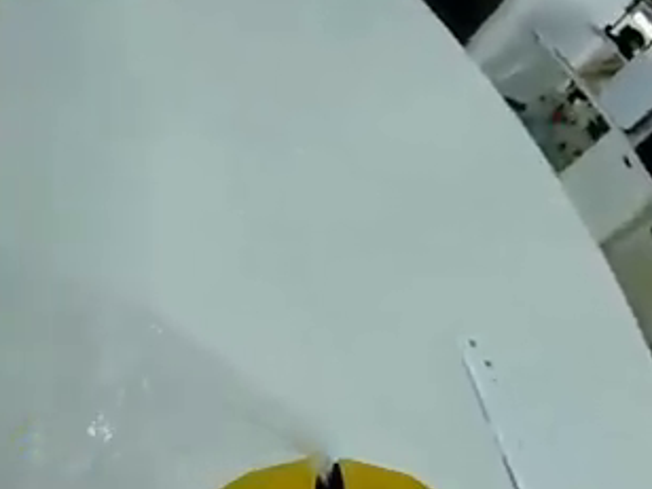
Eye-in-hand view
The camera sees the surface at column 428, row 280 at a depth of 56.8 cm.
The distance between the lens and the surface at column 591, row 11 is 236.2 cm.
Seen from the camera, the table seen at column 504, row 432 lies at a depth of 48.8 cm.
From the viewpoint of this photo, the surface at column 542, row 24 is 240.6 cm away.
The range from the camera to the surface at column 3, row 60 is 42.5 cm.
